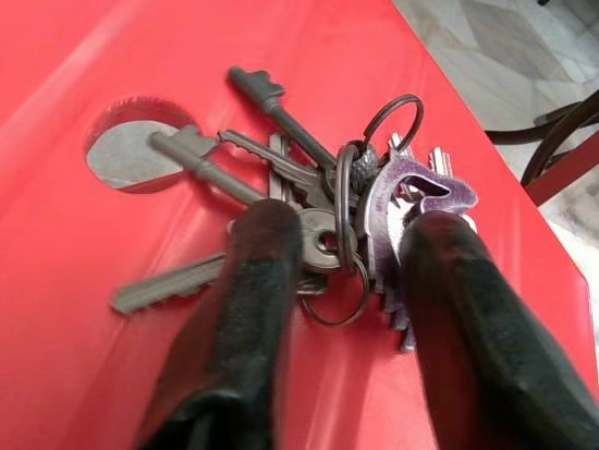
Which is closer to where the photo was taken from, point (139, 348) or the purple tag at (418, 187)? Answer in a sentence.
When point (139, 348) and the purple tag at (418, 187) are compared by distance to the camera, the closer is point (139, 348).
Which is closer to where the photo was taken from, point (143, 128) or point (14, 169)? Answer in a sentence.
When point (143, 128) and point (14, 169) are compared by distance to the camera, the closer is point (14, 169).
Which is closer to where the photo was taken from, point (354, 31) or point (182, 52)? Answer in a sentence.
When point (354, 31) and point (182, 52) are compared by distance to the camera, the closer is point (182, 52).
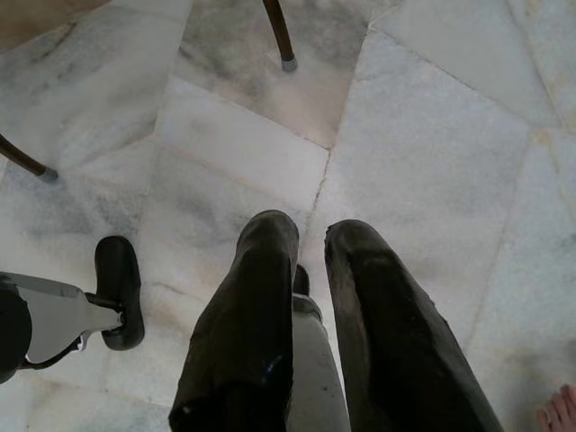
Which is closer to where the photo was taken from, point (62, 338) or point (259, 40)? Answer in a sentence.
When point (62, 338) and point (259, 40) are compared by distance to the camera, the closer is point (62, 338).
